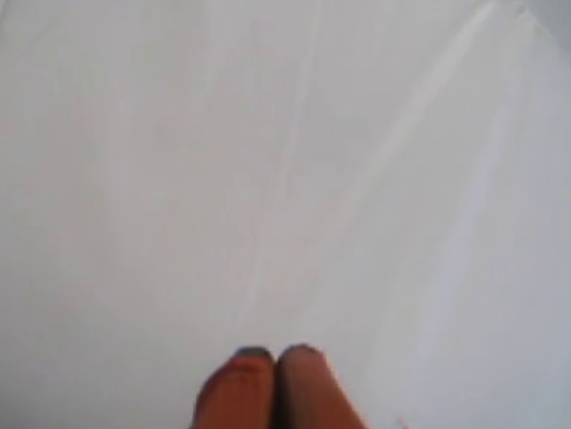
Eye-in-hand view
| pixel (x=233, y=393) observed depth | 3.8 inches. |
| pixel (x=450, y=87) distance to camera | 47.1 inches. |
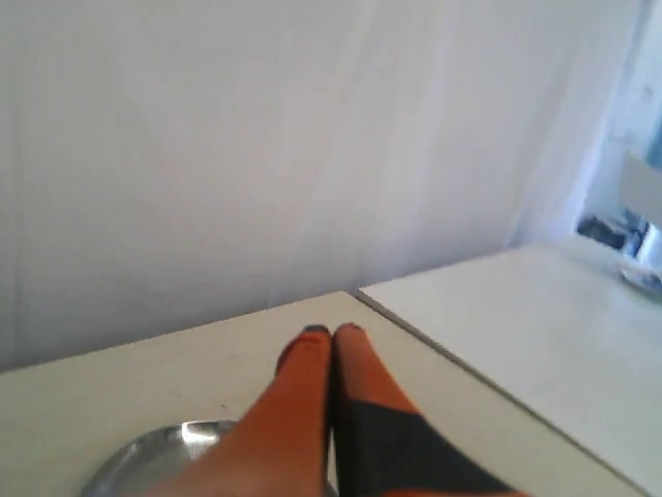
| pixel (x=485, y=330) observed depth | 42.0 inches. |
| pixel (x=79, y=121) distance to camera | 25.2 inches. |
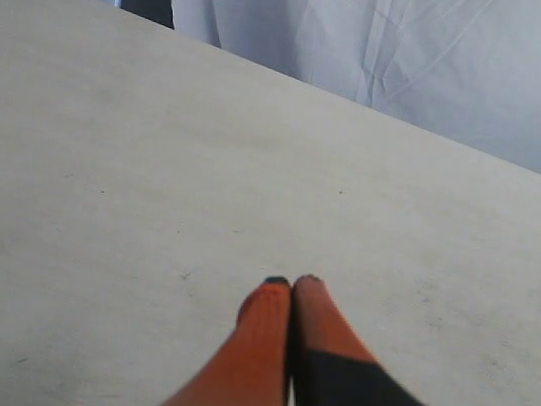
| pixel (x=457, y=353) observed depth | 13.0 inches. |
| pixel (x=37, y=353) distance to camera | 9.3 inches. |
